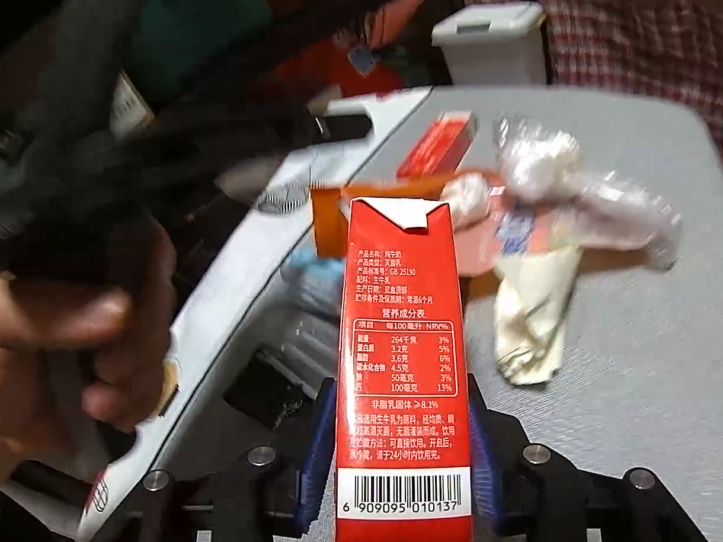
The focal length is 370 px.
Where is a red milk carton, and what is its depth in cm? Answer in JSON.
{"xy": [402, 338], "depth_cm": 10.5}
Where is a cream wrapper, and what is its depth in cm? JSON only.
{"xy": [534, 314], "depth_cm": 17.2}
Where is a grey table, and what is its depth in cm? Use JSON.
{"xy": [635, 374], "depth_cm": 16.3}
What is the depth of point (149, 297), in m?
0.124
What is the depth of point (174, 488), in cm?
6.4
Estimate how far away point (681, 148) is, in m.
0.244
